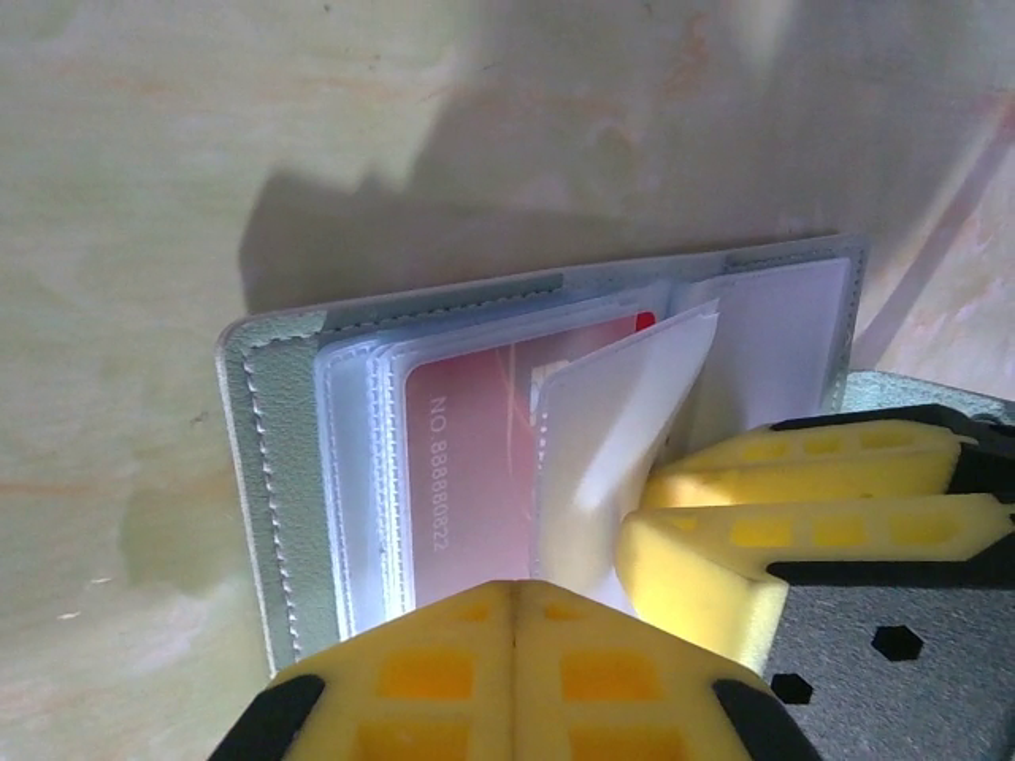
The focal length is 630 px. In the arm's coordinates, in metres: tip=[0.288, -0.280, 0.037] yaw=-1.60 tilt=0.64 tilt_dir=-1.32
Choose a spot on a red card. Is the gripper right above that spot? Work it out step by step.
Red card: pixel (468, 478)
Going straight down, the gripper lands at: (467, 532)
Gap right in the image ≈ 0.001 m
Gap up in the image ≈ 0.011 m
Image right, in the arm's axes = (cos(yaw), sin(yaw)) = (cos(-1.60), sin(-1.60)) = (-0.029, -1.000)
Image up, in the arm's axes = (-sin(yaw), cos(yaw)) = (1.000, -0.029)
Move = gap right × image right + gap up × image up = 0.001 × (-0.029, -1.000) + 0.011 × (1.000, -0.029) = (0.011, -0.001) m
Target = tip + move = (0.288, -0.280) + (0.011, -0.001) = (0.299, -0.281) m
Length of the move = √(0.011² + (-0.001)²) = 0.011 m
Lined up (within 0.02 m)? 0.011 < 0.02, so yes
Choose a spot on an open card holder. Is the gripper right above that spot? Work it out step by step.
Open card holder: pixel (278, 478)
Going straight down, the gripper lands at: (467, 532)
Gap right in the image ≈ -0.029 m
Gap up in the image ≈ 0.018 m
Image right, in the arm's axes = (cos(yaw), sin(yaw)) = (cos(-1.60), sin(-1.60)) = (-0.029, -1.000)
Image up, in the arm's axes = (-sin(yaw), cos(yaw)) = (1.000, -0.029)
Move = gap right × image right + gap up × image up = -0.029 × (-0.029, -1.000) + 0.018 × (1.000, -0.029) = (0.019, 0.028) m
Target = tip + move = (0.288, -0.280) + (0.019, 0.028) = (0.307, -0.252) m
Length of the move = √(0.019² + 0.028²) = 0.034 m
Lined up (within 0.02 m)? 0.034 ≥ 0.02, so no
